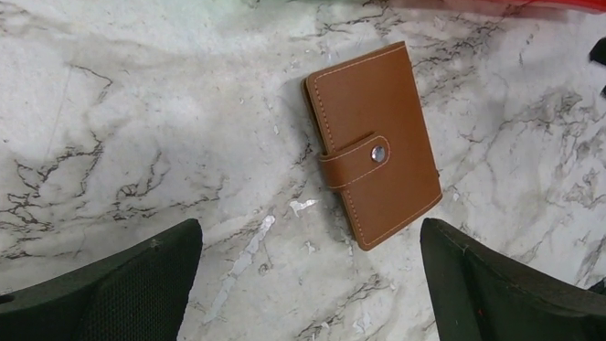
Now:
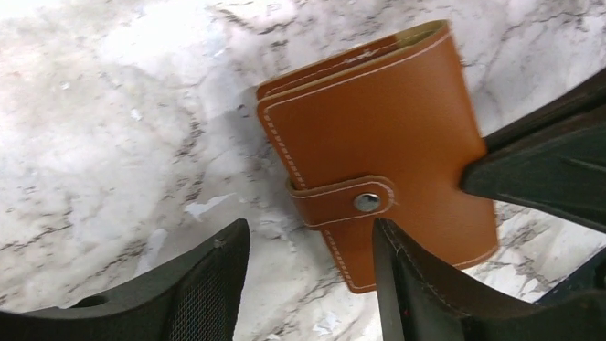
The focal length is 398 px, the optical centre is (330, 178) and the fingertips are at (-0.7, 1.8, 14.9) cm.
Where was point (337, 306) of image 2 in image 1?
[372, 310]
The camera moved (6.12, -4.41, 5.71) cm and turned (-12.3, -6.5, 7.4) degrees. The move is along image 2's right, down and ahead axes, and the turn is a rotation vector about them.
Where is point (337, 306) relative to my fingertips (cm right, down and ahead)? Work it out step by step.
Match in image 1: (372, 310)
Lens distortion: small
Without the rotation = (372, 310) rotated by (12.3, 6.5, -7.4) degrees = (426, 213)
Parallax in y = 213 - 306 = -93 px
Pixels from centre = 213 - 178 = 35 px
Depth = (focal length × move down - pixels from centre × move ahead) / parallax = (398 × (-4.41) - 35 × 5.71) / (-93) = (-1755.18 - 199.85) / (-93) = -1955.03 / (-93) = 21.0 cm
Right of the camera = (x - centre x) × depth / focal length = (337 - 330) × 21.0 / 398 = 0.4 cm
Down from the camera = (y - centre y) × depth / focal length = (306 - 178) × 21.0 / 398 = 6.8 cm
From the fingertips = (right, down, depth) - fingertips = (0.4, 6.8, 21.0) - (-0.7, 1.8, 14.9) = (1.1, 5.0, 6.1) cm
Is that point where the fingertips would close? no
